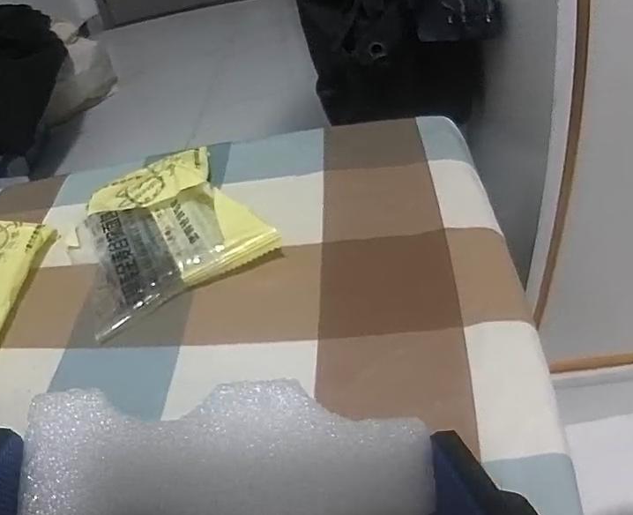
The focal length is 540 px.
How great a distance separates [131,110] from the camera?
1465 mm

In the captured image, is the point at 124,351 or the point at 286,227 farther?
the point at 286,227

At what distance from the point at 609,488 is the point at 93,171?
625 mm

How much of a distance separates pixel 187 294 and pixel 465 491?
0.643 feet

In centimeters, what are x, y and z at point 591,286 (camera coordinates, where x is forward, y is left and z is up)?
(44.9, -25.1, -2.3)

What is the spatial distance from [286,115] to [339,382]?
1152 millimetres

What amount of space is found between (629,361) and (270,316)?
476 millimetres

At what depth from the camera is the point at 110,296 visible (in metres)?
0.265

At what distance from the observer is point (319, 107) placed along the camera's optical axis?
1295mm

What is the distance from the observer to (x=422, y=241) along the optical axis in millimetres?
261

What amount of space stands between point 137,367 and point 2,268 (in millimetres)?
113

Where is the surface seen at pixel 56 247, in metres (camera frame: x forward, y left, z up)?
(0.304, 0.157, 0.007)

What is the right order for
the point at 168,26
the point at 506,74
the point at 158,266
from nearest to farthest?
the point at 158,266 → the point at 506,74 → the point at 168,26

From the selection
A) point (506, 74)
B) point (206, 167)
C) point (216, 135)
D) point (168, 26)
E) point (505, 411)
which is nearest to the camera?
point (505, 411)

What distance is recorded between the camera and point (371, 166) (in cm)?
31.4

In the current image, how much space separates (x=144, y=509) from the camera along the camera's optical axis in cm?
9.4

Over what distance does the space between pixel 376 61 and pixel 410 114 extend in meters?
0.074

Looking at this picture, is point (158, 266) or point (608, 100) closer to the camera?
point (158, 266)

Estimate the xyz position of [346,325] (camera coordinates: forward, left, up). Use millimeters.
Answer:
(231, -13, -29)

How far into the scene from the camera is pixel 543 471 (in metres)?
0.168

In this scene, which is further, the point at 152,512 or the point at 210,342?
the point at 210,342

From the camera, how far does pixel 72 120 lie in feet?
4.913

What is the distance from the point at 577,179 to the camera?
1.229 ft
